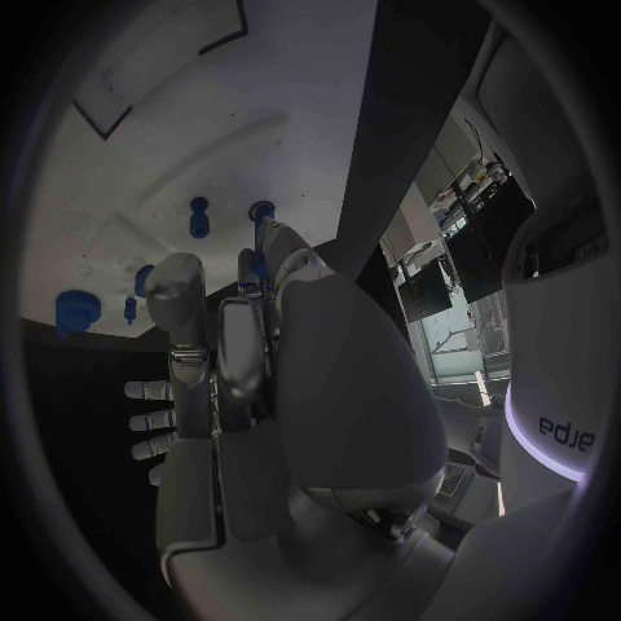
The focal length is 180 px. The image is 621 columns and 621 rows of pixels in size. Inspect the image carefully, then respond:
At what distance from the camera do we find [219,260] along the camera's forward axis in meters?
0.170

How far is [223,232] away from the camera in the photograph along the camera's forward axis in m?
0.136

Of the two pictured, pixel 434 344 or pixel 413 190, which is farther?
pixel 434 344

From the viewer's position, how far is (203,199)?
97 millimetres

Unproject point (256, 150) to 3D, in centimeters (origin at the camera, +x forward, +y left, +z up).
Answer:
(8.7, 2.9, 7.8)

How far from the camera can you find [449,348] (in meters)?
2.383

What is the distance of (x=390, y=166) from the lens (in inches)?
5.62

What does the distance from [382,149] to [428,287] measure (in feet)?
4.915

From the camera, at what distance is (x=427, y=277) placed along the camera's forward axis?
126.8 centimetres

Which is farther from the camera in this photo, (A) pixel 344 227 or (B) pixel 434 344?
(B) pixel 434 344

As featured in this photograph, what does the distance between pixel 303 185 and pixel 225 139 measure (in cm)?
7.4

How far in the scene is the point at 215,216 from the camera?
4.57 inches

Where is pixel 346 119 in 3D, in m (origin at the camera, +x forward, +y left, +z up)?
(0.090, -0.028, 0.104)

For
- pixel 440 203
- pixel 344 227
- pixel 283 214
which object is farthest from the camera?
pixel 440 203

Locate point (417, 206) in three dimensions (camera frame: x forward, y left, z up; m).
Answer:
(1.230, -0.974, 0.724)

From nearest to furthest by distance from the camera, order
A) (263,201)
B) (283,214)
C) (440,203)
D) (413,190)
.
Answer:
(263,201) → (283,214) → (440,203) → (413,190)

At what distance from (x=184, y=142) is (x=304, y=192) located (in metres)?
0.100

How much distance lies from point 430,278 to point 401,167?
145.6cm

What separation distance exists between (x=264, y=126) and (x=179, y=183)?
0.058m

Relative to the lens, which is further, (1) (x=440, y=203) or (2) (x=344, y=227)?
(1) (x=440, y=203)

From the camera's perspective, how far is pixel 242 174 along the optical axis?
0.317 feet

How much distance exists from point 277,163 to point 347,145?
0.186ft

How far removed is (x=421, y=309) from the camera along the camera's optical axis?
51.86 inches
